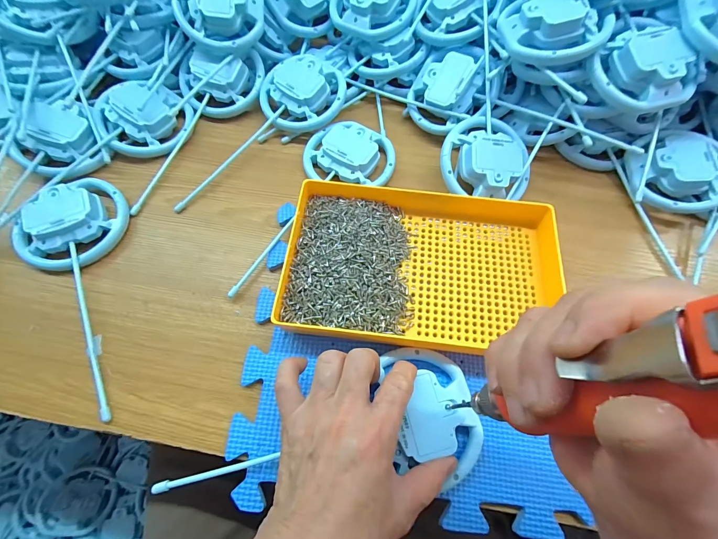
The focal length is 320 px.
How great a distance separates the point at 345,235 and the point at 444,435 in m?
0.185

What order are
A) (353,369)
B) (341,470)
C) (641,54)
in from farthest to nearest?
(641,54) → (353,369) → (341,470)

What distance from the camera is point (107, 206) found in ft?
1.154

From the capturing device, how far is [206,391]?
0.926ft

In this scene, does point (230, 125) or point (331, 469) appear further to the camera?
point (230, 125)

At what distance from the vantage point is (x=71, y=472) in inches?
22.59

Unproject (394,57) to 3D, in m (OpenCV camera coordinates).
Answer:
(0.044, -0.262, 0.397)

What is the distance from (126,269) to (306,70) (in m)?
0.297

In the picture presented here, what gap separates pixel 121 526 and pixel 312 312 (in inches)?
24.43

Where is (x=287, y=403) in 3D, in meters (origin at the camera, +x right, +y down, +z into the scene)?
(-0.049, 0.092, 0.220)

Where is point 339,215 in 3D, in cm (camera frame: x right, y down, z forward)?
(-1.9, -5.3, 31.6)

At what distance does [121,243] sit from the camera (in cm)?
34.0

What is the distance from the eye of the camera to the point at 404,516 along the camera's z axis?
194mm

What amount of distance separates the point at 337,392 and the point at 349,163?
0.795ft

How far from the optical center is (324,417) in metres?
0.204

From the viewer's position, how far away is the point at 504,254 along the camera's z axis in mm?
318

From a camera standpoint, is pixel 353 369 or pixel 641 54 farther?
pixel 641 54

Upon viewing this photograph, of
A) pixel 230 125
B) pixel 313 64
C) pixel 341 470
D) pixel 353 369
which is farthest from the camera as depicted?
pixel 230 125

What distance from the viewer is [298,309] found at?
273mm

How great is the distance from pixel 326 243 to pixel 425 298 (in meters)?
0.106

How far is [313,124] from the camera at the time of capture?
38.4 cm

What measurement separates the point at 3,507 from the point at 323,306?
0.807 meters

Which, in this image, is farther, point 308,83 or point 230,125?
point 230,125
